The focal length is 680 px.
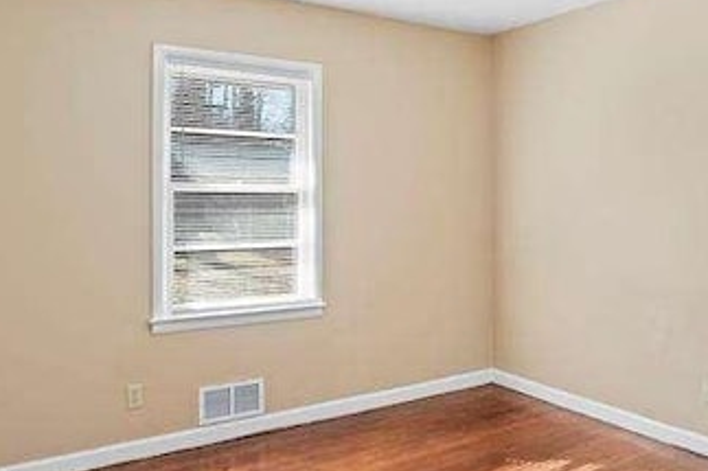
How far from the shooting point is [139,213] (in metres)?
3.79

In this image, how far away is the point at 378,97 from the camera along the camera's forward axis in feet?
14.7

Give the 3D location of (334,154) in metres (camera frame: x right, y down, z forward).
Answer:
(-0.11, -0.52, 4.34)

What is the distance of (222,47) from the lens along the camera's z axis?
3963mm

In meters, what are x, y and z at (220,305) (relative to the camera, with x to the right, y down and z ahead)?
(-0.74, 0.39, 4.07)

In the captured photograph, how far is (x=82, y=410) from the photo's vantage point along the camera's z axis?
3685 mm

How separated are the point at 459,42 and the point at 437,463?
112 inches

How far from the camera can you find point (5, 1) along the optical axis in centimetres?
344

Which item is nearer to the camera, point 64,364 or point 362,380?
point 64,364

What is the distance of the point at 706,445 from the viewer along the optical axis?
3.41m

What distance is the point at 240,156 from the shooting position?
4.13 meters

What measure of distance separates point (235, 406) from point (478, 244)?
201 cm

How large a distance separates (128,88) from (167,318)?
1.23 metres

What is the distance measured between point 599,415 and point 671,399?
550mm

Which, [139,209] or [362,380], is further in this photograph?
[362,380]

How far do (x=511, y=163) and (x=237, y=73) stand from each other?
78.0 inches

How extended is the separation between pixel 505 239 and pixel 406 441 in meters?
1.69

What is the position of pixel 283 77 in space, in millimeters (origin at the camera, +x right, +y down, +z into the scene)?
(-404, -957, 4176)

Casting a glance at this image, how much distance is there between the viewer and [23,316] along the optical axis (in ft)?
11.6

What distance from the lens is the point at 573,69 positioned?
4.19 m
